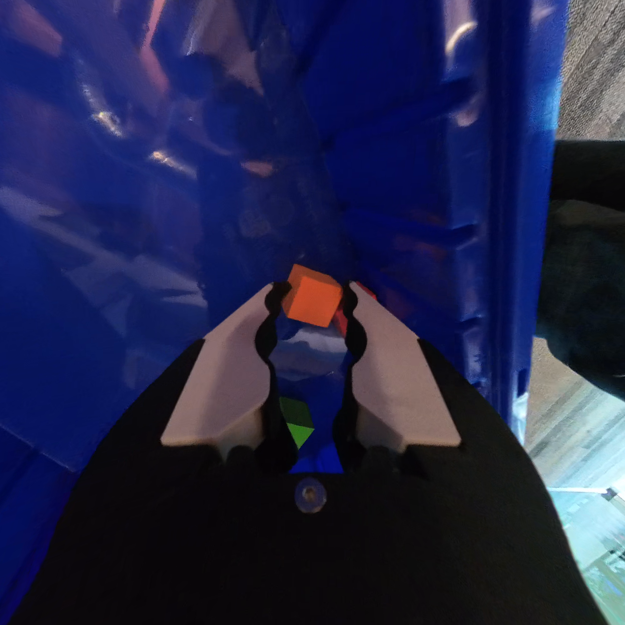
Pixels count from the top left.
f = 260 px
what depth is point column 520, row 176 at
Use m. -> 0.059 m.
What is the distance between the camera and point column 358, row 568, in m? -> 0.041 m.
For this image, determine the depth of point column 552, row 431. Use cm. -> 164.3 cm.
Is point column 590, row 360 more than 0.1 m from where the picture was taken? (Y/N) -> Y.
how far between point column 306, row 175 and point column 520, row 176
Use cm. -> 10.2 cm.
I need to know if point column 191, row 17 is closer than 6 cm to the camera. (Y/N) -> N.
